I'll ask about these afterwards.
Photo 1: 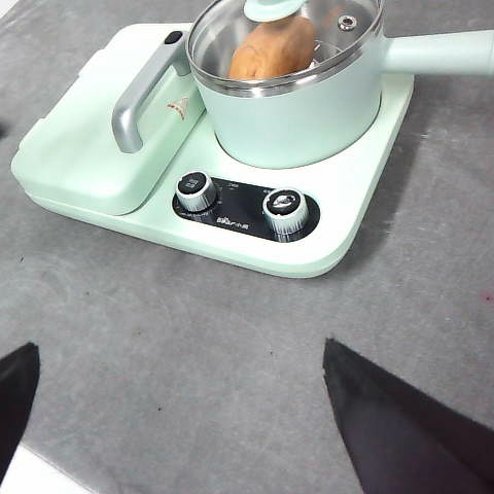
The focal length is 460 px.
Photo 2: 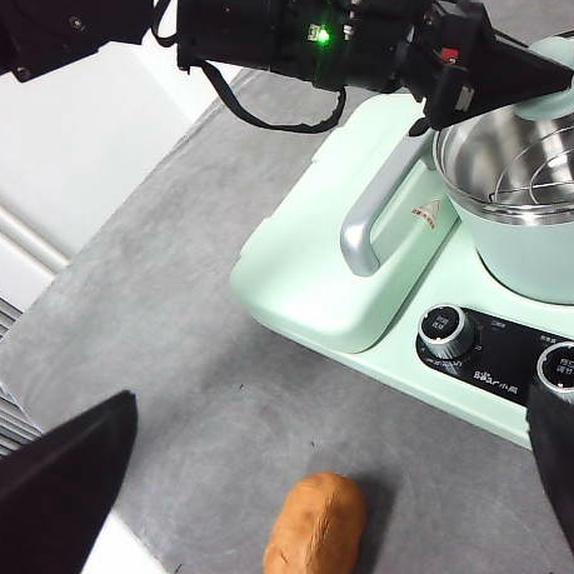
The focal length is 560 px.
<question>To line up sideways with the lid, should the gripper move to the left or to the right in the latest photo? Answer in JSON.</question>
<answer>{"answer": "right"}</answer>
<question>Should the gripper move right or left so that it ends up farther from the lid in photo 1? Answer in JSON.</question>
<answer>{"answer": "left"}</answer>
